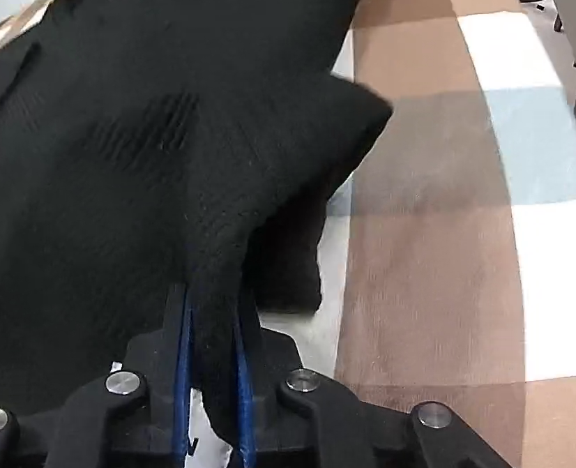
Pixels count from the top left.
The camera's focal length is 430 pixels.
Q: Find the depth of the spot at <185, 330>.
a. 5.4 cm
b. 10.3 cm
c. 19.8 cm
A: b. 10.3 cm
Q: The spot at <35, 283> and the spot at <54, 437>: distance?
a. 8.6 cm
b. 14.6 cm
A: b. 14.6 cm
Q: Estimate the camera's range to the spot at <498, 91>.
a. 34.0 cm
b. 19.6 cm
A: b. 19.6 cm
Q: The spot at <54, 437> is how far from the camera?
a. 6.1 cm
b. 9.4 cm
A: a. 6.1 cm
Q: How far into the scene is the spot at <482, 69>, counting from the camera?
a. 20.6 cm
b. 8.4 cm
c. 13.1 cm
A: a. 20.6 cm
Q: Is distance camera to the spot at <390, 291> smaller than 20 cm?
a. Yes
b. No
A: a. Yes
